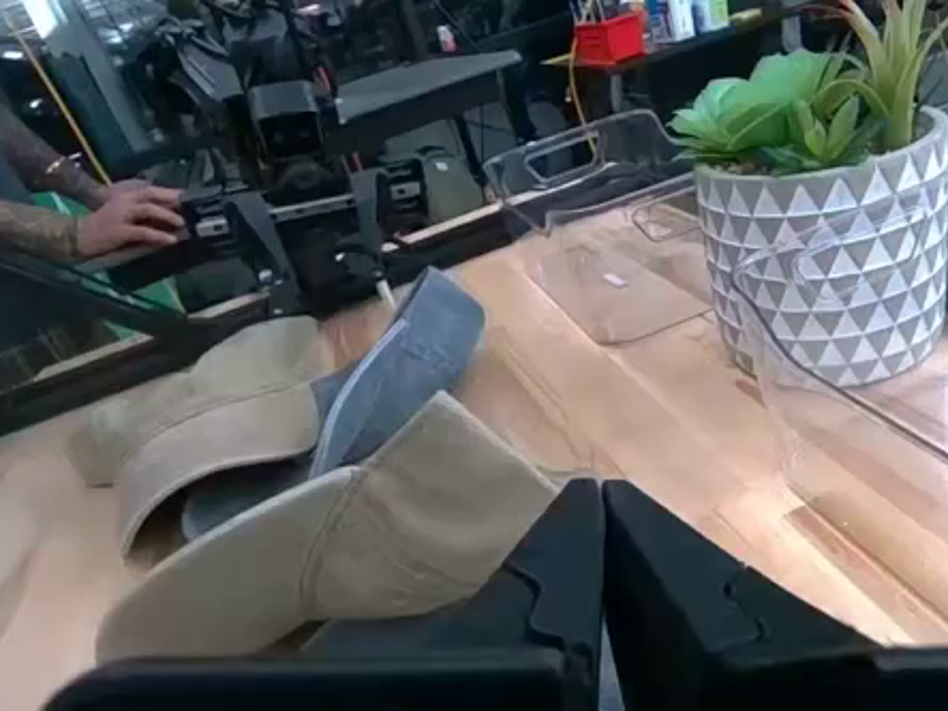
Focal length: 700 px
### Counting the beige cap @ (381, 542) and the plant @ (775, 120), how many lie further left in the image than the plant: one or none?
one

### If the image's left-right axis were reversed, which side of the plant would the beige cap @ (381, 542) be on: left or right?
right

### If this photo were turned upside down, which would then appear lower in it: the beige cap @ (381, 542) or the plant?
the plant

